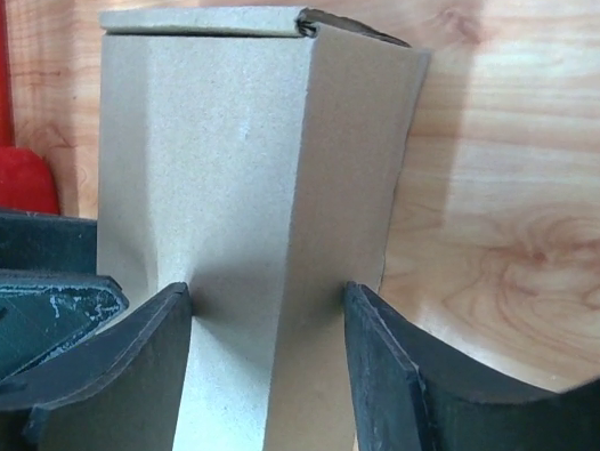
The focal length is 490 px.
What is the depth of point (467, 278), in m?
0.143
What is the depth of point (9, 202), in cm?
28.9
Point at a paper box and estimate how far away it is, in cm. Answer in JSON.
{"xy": [258, 95], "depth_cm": 12.2}
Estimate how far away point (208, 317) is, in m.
0.148
